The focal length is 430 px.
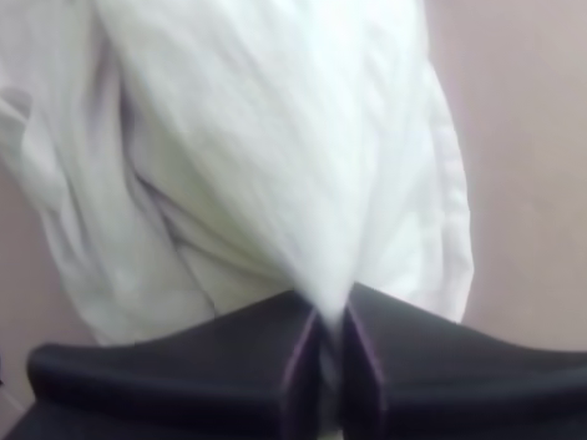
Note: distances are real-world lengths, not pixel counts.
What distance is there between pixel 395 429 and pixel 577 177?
0.519 feet

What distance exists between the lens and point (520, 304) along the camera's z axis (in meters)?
0.170

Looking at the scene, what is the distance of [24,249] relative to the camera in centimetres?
23.2

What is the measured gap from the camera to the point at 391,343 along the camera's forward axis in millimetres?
60

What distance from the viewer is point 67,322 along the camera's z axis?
0.237 metres

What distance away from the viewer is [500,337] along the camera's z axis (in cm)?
17.6

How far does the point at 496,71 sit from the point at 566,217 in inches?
2.73

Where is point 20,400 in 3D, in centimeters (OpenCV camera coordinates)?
(-23.5, 15.9, 28.7)

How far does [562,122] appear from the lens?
0.146 metres

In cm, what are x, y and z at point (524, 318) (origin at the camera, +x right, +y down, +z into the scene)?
(10.3, 4.7, 17.1)

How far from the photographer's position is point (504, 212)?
0.530 ft

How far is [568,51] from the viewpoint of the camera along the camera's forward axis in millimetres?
137

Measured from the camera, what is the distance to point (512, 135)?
0.500 feet

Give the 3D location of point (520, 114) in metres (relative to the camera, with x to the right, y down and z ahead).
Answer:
(0.090, -0.041, 0.149)

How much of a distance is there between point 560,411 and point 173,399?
0.042 meters

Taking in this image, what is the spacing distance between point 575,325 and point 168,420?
19.3cm

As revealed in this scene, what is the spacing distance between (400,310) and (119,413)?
0.051 m
